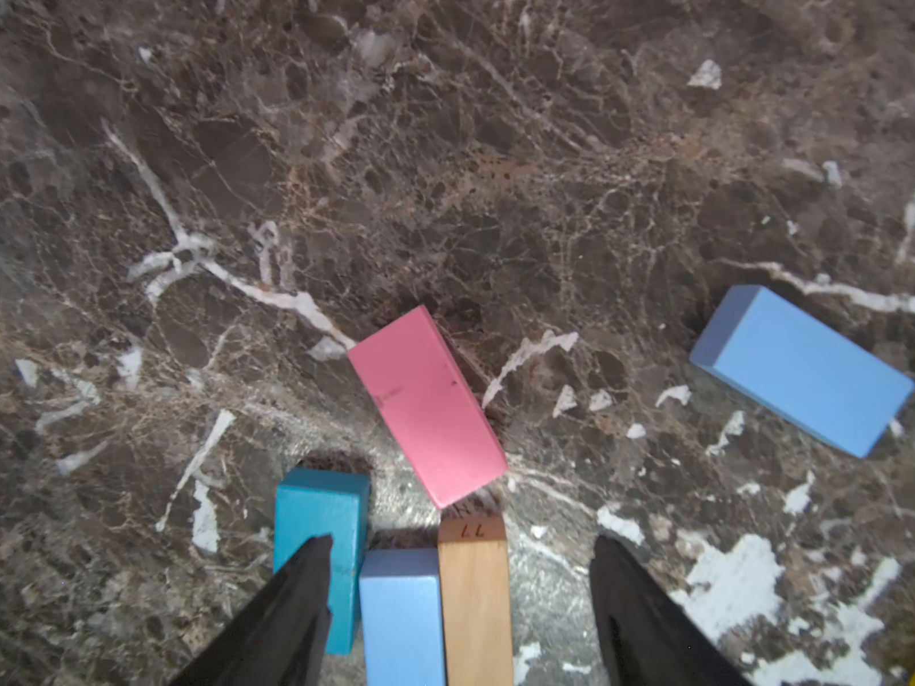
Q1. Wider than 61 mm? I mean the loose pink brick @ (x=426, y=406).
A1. no

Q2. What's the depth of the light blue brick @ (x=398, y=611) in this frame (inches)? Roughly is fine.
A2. The z-distance from the camera to the light blue brick @ (x=398, y=611) is 5 in.

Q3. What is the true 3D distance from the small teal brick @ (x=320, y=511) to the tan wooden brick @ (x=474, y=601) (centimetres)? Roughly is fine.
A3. The vector from the small teal brick @ (x=320, y=511) to the tan wooden brick @ (x=474, y=601) has a length of 6 cm.

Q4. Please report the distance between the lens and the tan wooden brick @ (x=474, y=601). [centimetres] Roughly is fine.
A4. The tan wooden brick @ (x=474, y=601) sits 14 cm from the camera.

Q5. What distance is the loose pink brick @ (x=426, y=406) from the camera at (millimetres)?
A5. In this image, the depth of the loose pink brick @ (x=426, y=406) is roughly 128 mm.

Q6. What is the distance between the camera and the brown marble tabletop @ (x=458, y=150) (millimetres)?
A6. From the viewpoint of this photo, the brown marble tabletop @ (x=458, y=150) is 132 mm away.

